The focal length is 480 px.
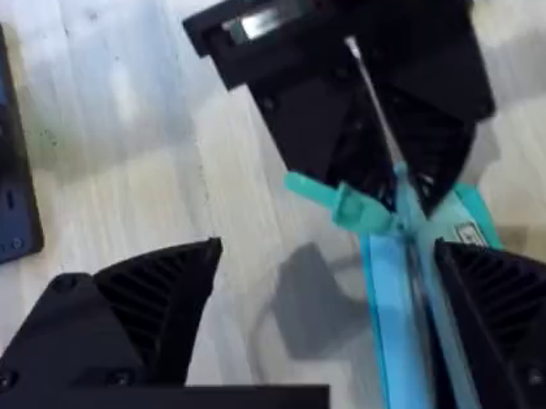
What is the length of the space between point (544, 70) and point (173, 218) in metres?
0.264

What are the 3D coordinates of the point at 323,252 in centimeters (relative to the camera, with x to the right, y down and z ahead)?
(3.3, 3.2, 31.3)

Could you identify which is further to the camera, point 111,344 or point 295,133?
point 295,133

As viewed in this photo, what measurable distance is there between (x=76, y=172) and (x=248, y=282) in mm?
169

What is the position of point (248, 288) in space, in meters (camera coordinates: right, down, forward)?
(-0.016, 0.059, 0.332)

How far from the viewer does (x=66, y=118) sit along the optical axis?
15.64 inches

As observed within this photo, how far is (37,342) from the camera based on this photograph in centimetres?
12.7

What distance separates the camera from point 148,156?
1.204 ft

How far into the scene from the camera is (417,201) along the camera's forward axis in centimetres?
21.1

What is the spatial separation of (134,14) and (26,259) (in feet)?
0.701

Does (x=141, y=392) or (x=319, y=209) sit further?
(x=319, y=209)

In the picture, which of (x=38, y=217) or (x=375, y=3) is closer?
(x=375, y=3)

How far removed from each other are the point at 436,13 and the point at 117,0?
0.292m

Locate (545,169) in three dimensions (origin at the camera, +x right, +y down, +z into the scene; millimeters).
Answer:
(159, -21, 263)

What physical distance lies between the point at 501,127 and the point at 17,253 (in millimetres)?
370

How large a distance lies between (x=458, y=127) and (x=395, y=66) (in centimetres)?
3.8

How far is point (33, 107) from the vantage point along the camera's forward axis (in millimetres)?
411

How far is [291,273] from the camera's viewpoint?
321 mm

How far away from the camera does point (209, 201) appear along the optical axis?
13.63 inches

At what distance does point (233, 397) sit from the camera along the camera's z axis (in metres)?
0.099

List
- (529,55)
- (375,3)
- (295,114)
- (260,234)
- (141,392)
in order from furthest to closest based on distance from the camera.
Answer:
(260,234) > (529,55) > (295,114) > (375,3) > (141,392)

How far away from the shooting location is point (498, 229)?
10.68 inches

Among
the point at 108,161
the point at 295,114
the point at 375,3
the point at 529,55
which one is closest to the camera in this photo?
the point at 375,3
